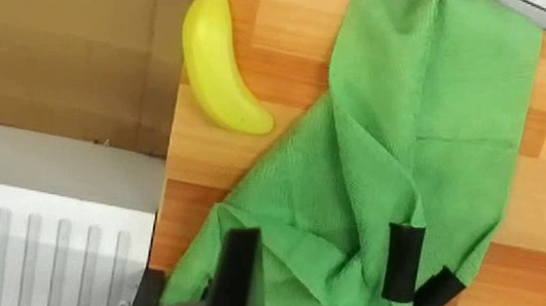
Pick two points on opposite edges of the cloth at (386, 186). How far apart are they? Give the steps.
Real size ≈ 13.9 cm
Opposite edges: (292, 129), (487, 249)
Size in pixels = sqrt((487 - 292)^2 + (249 - 129)^2) = 229 px
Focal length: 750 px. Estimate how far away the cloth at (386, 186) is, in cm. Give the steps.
Distance = focal length * real size / size in pixels = 750 * 13.9 / 229 = 45.5 cm
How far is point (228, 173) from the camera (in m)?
0.445
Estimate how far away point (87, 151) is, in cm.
53.9
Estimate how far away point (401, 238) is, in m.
0.429
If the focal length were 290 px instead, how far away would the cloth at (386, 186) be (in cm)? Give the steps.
Distance = focal length * real size / size in pixels = 290 * 13.9 / 229 = 17.6 cm
